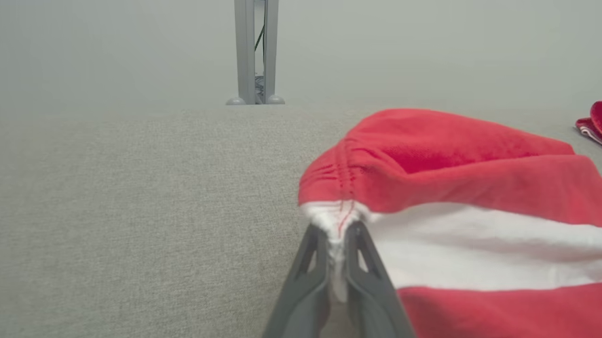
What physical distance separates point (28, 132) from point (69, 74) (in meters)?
0.36

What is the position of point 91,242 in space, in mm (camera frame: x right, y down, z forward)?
(-117, 42, 196)

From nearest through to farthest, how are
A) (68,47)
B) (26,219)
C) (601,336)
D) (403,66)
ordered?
(601,336) < (26,219) < (68,47) < (403,66)

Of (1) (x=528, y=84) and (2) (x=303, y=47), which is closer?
(2) (x=303, y=47)

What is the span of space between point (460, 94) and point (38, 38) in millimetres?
799

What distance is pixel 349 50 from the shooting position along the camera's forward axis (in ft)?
2.21

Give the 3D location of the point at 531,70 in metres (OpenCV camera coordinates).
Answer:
(0.547, -0.240, 0.759)

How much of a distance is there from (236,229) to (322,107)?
0.727 feet

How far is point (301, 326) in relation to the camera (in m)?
0.06

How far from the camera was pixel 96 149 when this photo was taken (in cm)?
28.1

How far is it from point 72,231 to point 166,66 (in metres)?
0.48

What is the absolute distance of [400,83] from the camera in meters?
0.73

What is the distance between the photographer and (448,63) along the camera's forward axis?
0.72 m

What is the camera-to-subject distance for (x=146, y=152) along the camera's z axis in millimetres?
280

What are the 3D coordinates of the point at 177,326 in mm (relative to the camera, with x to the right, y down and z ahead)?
(-58, 74, 157)

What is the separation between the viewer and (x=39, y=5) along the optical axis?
0.54m

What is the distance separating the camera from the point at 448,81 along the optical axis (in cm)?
74.4

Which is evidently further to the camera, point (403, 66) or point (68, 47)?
point (403, 66)

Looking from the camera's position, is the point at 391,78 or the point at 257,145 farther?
the point at 391,78

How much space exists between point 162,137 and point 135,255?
139mm

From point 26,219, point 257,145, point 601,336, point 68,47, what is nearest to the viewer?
point 601,336

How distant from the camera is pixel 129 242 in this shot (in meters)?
0.20

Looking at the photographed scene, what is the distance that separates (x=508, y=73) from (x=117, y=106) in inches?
32.51
